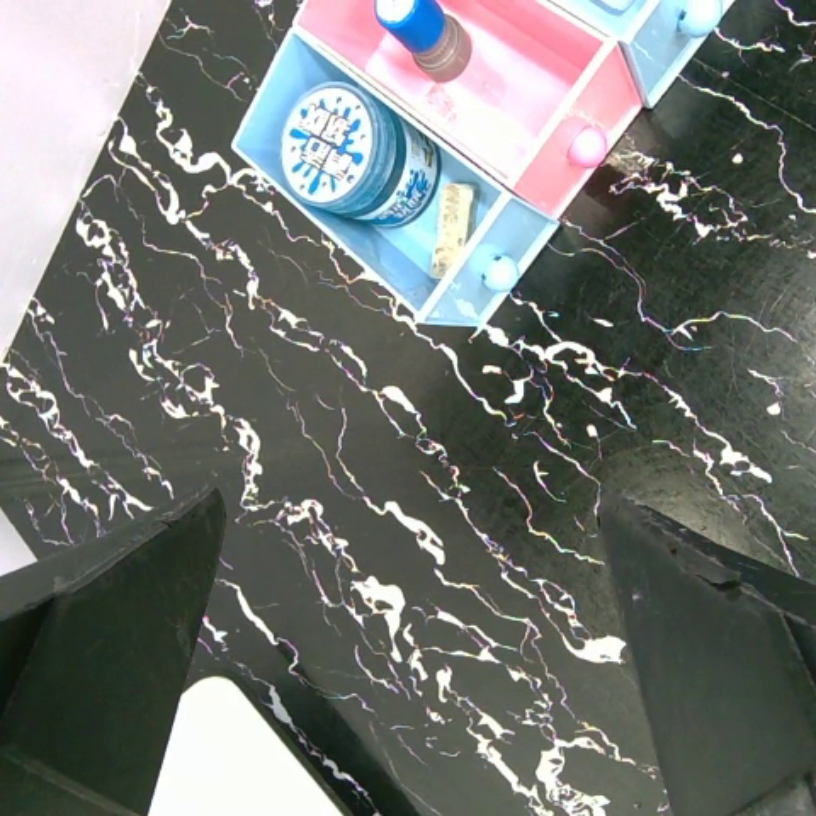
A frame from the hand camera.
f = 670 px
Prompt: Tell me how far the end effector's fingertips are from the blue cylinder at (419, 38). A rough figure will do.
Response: 30 centimeters.

